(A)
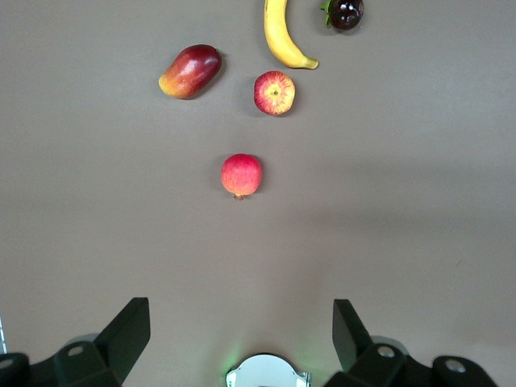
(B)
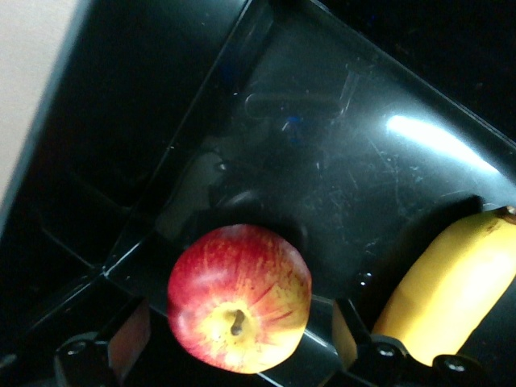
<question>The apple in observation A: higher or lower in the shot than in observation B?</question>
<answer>higher</answer>
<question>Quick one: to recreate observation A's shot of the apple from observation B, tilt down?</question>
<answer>yes</answer>
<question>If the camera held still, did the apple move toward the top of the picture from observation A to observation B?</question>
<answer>no</answer>
